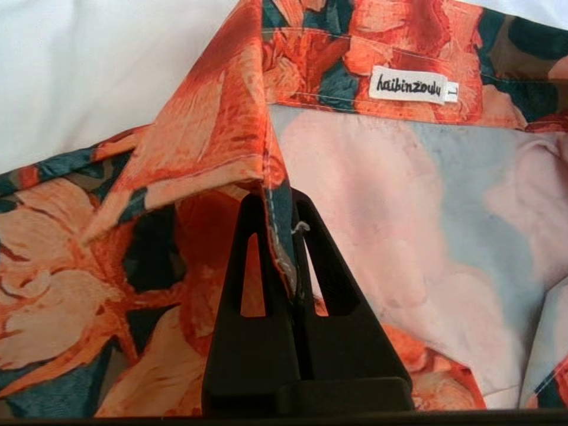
Operator: What does the small white label at pixel (x=408, y=85) measure across (inches)?
Robot: 0.5
Operator: How far into the scene is the small white label at pixel (x=408, y=85), counting from the camera (inches)?
Robot: 7.1
